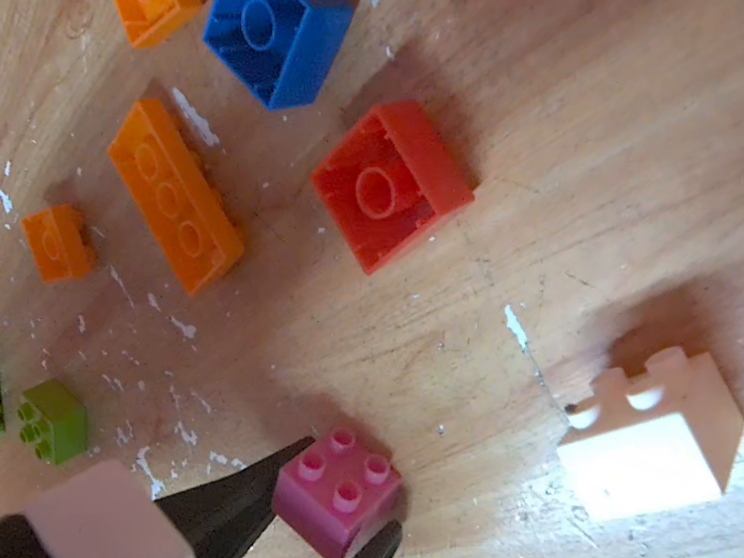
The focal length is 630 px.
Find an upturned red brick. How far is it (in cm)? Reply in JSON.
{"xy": [394, 183], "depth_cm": 16.6}
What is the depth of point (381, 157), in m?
0.174
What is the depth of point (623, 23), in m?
0.145
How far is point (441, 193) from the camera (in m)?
0.165
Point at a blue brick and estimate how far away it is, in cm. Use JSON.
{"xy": [278, 19], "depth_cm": 17.3}
